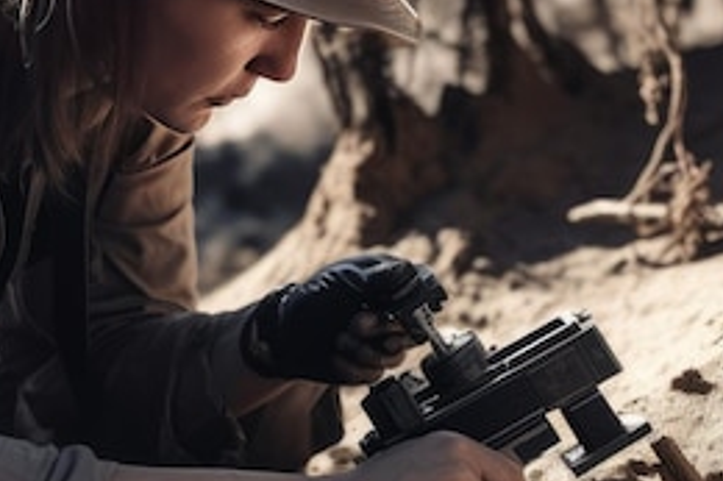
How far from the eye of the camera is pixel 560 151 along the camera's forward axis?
4.71 meters

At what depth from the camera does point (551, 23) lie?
5481 mm

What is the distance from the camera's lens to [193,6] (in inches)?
98.8

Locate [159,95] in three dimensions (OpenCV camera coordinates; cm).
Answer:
(-32, -23, 259)

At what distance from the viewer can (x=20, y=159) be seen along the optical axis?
2.68m

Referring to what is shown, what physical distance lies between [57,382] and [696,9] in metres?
2.87

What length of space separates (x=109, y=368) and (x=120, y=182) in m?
0.37

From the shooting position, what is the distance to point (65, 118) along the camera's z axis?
2.61 m

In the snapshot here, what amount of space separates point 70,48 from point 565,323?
898 millimetres

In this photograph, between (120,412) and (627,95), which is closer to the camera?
(120,412)

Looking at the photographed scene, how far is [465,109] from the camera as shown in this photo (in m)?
4.81

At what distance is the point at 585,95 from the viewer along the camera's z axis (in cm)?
485

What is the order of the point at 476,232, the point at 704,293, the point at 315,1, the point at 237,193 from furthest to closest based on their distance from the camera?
the point at 237,193, the point at 476,232, the point at 704,293, the point at 315,1

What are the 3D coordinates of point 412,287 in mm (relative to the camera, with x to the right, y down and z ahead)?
(84, 78, 2710)

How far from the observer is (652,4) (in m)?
4.47

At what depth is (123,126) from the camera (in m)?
3.00

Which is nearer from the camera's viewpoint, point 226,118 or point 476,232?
point 476,232

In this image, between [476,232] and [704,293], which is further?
[476,232]

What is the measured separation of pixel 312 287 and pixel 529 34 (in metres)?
2.09

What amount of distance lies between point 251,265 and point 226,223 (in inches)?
14.2

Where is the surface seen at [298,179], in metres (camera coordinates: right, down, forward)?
(-0.23, -0.22, 5.98)

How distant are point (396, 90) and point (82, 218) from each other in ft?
6.33

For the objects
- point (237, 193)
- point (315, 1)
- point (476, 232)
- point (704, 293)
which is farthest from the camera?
point (237, 193)
